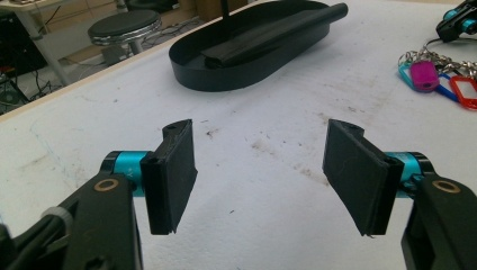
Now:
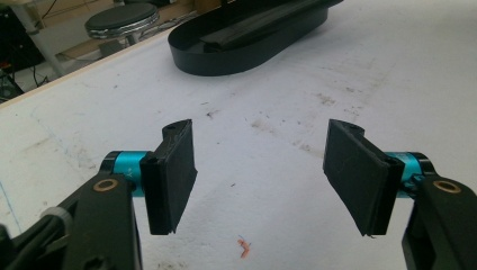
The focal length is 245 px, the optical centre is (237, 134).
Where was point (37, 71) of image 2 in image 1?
[40, 76]
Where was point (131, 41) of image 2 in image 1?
[133, 46]
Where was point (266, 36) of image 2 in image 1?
[267, 52]
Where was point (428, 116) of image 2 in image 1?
[431, 140]
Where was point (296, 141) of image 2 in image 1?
[297, 164]
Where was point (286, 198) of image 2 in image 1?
[286, 227]
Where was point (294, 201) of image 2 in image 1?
[294, 231]
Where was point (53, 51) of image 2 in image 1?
[56, 56]
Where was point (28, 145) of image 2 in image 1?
[26, 163]
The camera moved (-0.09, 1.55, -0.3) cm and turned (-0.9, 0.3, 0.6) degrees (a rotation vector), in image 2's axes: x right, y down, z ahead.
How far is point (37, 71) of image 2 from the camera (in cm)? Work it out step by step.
In image 1: (40, 76)
Lens distortion: small
With the camera's turn undone = (40, 76) rotated by (0.9, -0.3, -0.6) degrees = (37, 74)
Disparity in y = 74 - 71 = 3 px, too small to triangulate
Depth by eye: about 172.2 cm
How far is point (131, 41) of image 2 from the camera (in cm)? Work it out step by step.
In image 1: (133, 46)
Lens distortion: small
With the camera's turn undone = (133, 46) rotated by (0.9, -0.3, -0.6) degrees = (130, 43)
Disparity in y = 43 - 41 = 2 px, too small to triangulate
Depth by eye: about 111.1 cm
